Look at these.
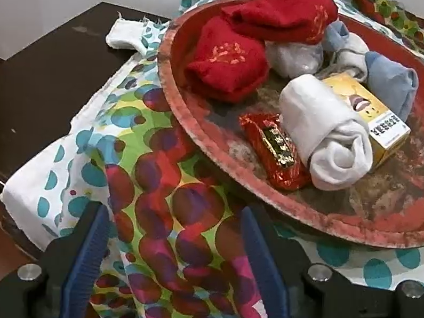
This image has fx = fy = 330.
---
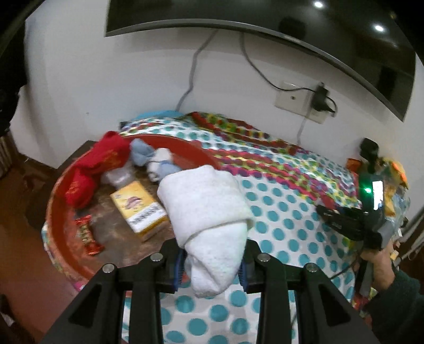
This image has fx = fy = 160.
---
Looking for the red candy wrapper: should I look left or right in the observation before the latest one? right
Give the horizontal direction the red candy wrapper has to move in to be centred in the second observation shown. right
